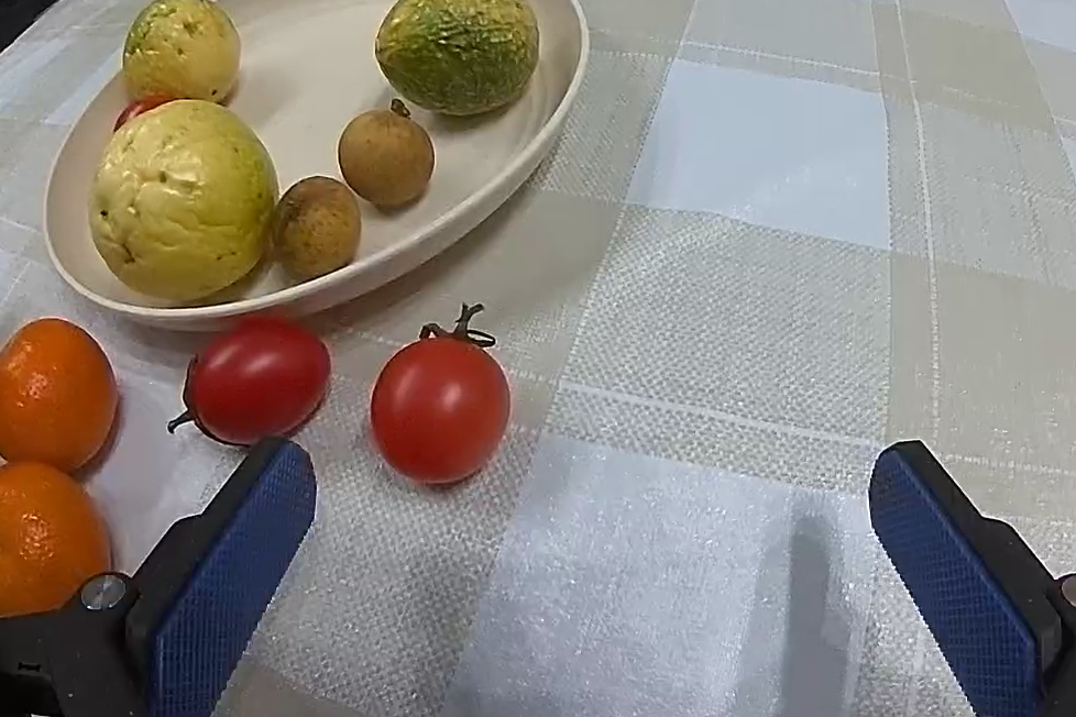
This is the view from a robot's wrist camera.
Edge to edge, the tomato @ x=441, y=397 spans 0.03 meters.
The real width of the brown round fruit @ x=386, y=150 is roughly 0.03 meters.
A string stretched from the orange @ x=51, y=397 to the plate @ x=307, y=20 would measure 0.22 meters.
